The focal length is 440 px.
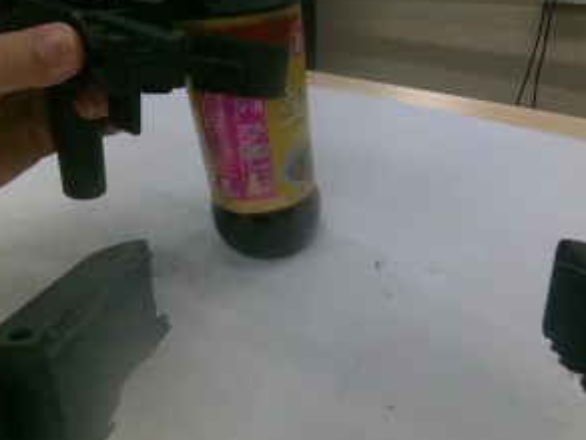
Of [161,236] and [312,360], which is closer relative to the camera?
[312,360]

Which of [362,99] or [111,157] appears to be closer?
[111,157]

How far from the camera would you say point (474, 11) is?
52.41 inches

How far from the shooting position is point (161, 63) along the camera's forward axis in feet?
0.52

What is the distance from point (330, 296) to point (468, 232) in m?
0.10

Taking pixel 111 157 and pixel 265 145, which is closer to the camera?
pixel 265 145

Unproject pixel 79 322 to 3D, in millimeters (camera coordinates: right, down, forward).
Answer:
(-31, 15, 64)

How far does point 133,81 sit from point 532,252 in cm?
21.8

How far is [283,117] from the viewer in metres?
0.21

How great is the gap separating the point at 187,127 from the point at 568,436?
0.39 m

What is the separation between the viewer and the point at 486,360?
18.5 centimetres

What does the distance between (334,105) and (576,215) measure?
0.26 m

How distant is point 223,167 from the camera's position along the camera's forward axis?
0.22 meters

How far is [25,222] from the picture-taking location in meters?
0.32

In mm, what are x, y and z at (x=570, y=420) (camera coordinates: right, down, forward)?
(106, 76, 160)

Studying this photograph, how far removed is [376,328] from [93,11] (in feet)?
0.58

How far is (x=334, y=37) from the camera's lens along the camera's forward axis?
1.67 metres

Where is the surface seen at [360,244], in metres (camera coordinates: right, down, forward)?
(0.040, 0.014, 0.260)

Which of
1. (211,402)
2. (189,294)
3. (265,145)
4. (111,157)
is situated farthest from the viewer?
(111,157)

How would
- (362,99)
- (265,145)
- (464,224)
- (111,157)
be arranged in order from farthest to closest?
(362,99) > (111,157) > (464,224) > (265,145)

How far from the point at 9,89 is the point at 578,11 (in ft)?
4.75

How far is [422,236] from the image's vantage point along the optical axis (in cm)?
26.2

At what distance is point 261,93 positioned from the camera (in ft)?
0.58
